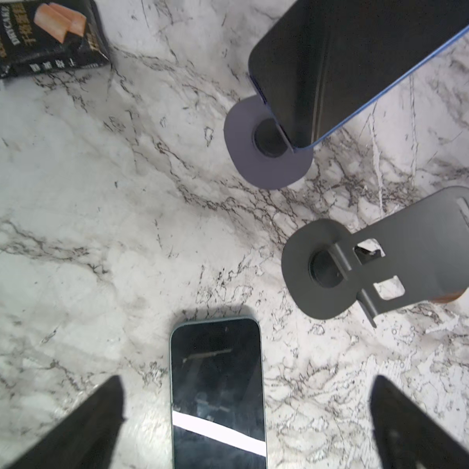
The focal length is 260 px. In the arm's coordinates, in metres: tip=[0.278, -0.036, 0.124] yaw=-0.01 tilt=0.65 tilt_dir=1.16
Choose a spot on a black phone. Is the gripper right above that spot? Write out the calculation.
Black phone: pixel (214, 349)
Spot straight below the gripper: (201, 328)
Error right in the picture ≈ 0.010 m
Error up in the picture ≈ -0.014 m
Picture right, in the arm's axes = (cos(yaw), sin(yaw)) = (cos(-0.01), sin(-0.01)) = (1.000, -0.010)
Picture up, in the arm's axes = (-sin(yaw), cos(yaw)) = (0.010, 1.000)
Move = error right * picture right + error up * picture up = 0.010 * (1.000, -0.010) + (-0.014) * (0.010, 1.000) = (0.010, -0.014) m
New position = tip + move = (0.278, -0.036) + (0.010, -0.014) = (0.288, -0.050) m
Length of the move = sqrt(0.010^2 + (-0.014)^2) = 0.017 m
Lined up (within 0.02 m)? 0.017 < 0.02, so yes
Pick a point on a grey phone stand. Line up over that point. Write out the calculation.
Grey phone stand: pixel (441, 251)
Spot straight below the gripper: (201, 328)
Error right in the picture ≈ 0.125 m
Error up in the picture ≈ 0.050 m
Picture right, in the arm's axes = (cos(yaw), sin(yaw)) = (cos(-0.01), sin(-0.01)) = (1.000, -0.010)
Picture up, in the arm's axes = (-sin(yaw), cos(yaw)) = (0.010, 1.000)
Move = error right * picture right + error up * picture up = 0.125 * (1.000, -0.010) + 0.050 * (0.010, 1.000) = (0.126, 0.049) m
New position = tip + move = (0.278, -0.036) + (0.126, 0.049) = (0.404, 0.013) m
Length of the move = sqrt(0.126^2 + 0.049^2) = 0.135 m
Lined up to begin with (within 0.02 m)? 0.135 >= 0.02, so no
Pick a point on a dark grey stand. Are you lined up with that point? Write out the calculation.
Dark grey stand: pixel (271, 167)
Spot straight below the gripper: (201, 328)
Error right in the picture ≈ 0.061 m
Error up in the picture ≈ 0.127 m
Picture right, in the arm's axes = (cos(yaw), sin(yaw)) = (cos(-0.01), sin(-0.01)) = (1.000, -0.010)
Picture up, in the arm's axes = (-sin(yaw), cos(yaw)) = (0.010, 1.000)
Move = error right * picture right + error up * picture up = 0.061 * (1.000, -0.010) + 0.127 * (0.010, 1.000) = (0.062, 0.126) m
New position = tip + move = (0.278, -0.036) + (0.062, 0.126) = (0.340, 0.090) m
Length of the move = sqrt(0.062^2 + 0.126^2) = 0.140 m
Lined up (within 0.02 m)? 0.140 >= 0.02, so no
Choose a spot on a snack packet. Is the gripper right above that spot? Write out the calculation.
Snack packet: pixel (42, 36)
Spot straight below the gripper: (201, 328)
Error right in the picture ≈ -0.112 m
Error up in the picture ≈ 0.189 m
Picture right, in the arm's axes = (cos(yaw), sin(yaw)) = (cos(-0.01), sin(-0.01)) = (1.000, -0.010)
Picture up, in the arm's axes = (-sin(yaw), cos(yaw)) = (0.010, 1.000)
Move = error right * picture right + error up * picture up = -0.112 * (1.000, -0.010) + 0.189 * (0.010, 1.000) = (-0.110, 0.190) m
New position = tip + move = (0.278, -0.036) + (-0.110, 0.190) = (0.168, 0.154) m
Length of the move = sqrt((-0.110)^2 + 0.190^2) = 0.220 m
Lined up (within 0.02 m)? 0.220 >= 0.02, so no
